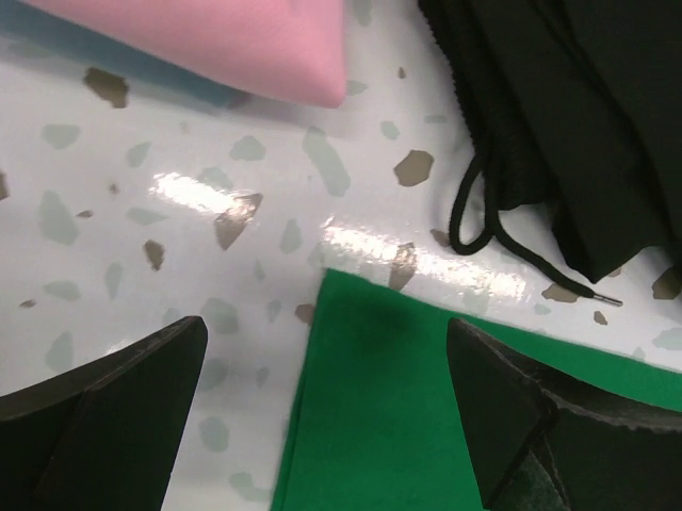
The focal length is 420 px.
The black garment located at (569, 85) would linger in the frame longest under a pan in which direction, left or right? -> right
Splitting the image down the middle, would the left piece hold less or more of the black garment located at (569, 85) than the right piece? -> less
